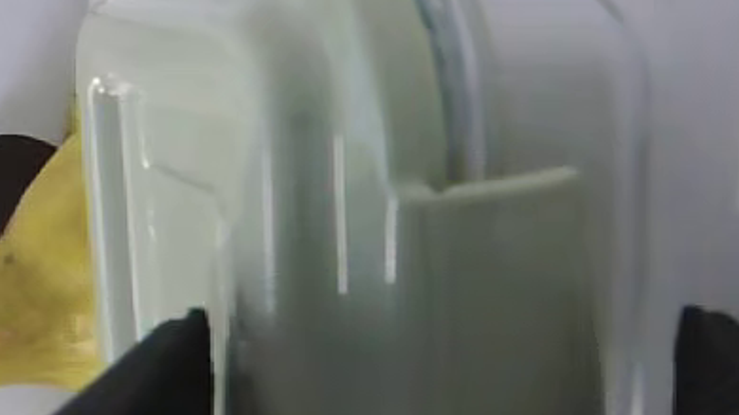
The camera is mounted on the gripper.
**Question:** What's the distance between the gripper's fingertips and the pear at <4, 298>, in centimeters? Answer in JSON.
**Answer:** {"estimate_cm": 13.9}

**Question:** How far must I translate sideways so my jaws align with the box at <402, 326>, in centimeters? Answer in JSON. Use signs: + is right.
**Answer:** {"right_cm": -0.4}

